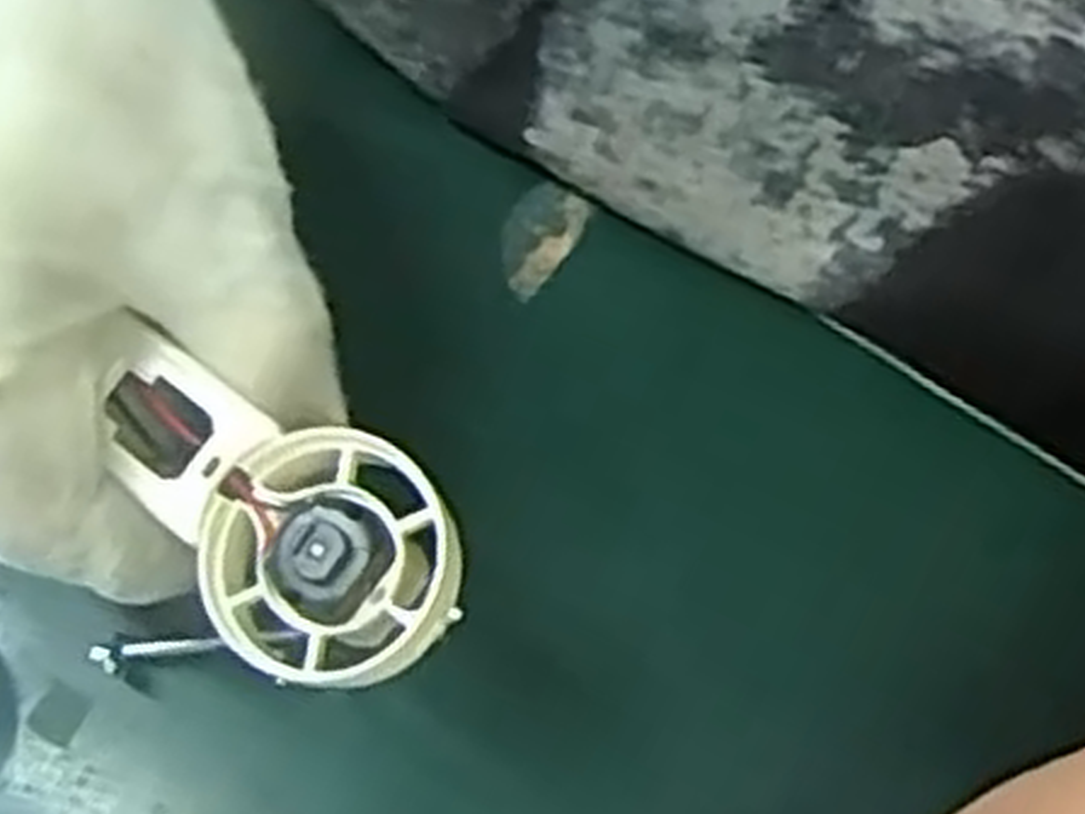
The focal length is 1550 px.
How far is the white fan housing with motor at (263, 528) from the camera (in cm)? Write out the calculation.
Opposite edges: (145, 328), (411, 667)
Real size ≈ 6.8 cm
Size in the image = √((411 − 145)² + (667 − 328)²) = 431 px
Depth = focal length × real size ÷ size in the image = 1550 × 6.8 ÷ 431 = 24.5 cm
